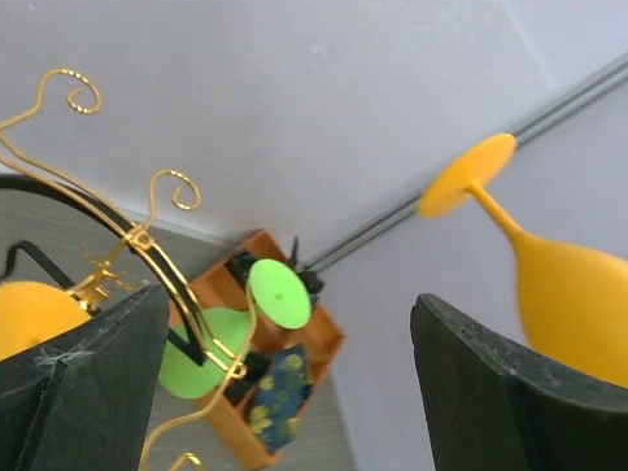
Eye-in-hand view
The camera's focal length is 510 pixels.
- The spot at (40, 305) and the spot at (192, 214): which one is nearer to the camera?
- the spot at (40, 305)
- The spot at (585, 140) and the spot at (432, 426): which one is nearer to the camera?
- the spot at (432, 426)
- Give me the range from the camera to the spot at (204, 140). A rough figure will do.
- about 72 cm
